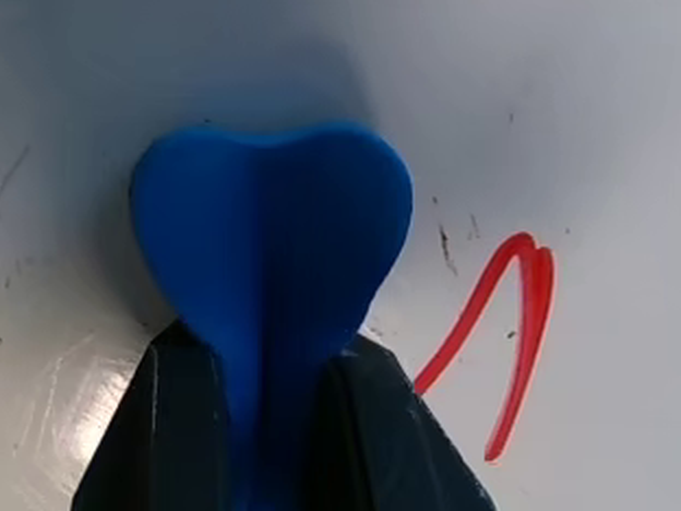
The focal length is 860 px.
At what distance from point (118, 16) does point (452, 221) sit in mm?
57

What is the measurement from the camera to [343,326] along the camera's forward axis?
0.357ft

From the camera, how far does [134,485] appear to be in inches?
3.33

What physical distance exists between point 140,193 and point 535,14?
5.9cm

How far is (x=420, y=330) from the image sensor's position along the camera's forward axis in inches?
5.44

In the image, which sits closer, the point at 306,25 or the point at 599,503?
the point at 306,25

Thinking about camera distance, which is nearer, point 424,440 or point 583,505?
point 424,440

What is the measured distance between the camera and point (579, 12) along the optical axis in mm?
124

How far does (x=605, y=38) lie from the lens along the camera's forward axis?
12.7 centimetres

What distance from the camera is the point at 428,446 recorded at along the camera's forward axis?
0.10m

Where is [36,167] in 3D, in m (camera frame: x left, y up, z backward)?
(0.042, 0.012, -0.113)

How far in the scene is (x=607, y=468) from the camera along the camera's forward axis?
0.523 ft

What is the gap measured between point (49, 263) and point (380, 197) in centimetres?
4.8

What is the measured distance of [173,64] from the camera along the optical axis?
0.11m

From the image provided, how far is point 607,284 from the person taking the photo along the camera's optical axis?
0.470 ft

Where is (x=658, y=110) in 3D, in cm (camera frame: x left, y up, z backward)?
(-4.5, 2.1, -13.3)

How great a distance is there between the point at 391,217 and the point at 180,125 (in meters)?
0.03

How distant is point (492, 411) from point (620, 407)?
0.075 feet

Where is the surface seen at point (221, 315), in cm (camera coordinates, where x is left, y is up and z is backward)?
(1.5, -0.8, -10.7)

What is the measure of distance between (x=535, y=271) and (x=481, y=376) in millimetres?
19
